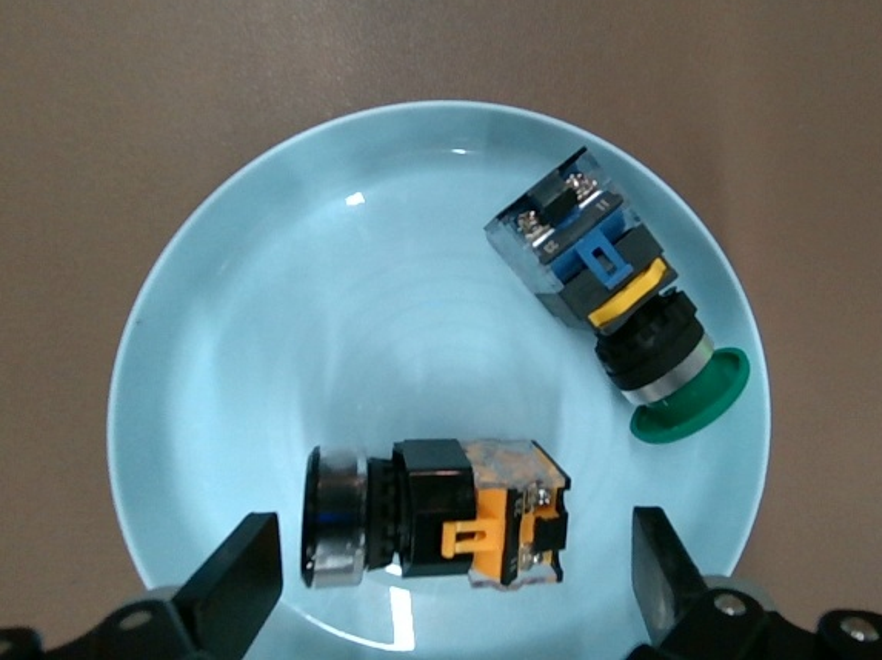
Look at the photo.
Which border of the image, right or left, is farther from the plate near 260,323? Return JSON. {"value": "right"}
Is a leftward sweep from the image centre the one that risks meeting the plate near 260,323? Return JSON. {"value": "yes"}
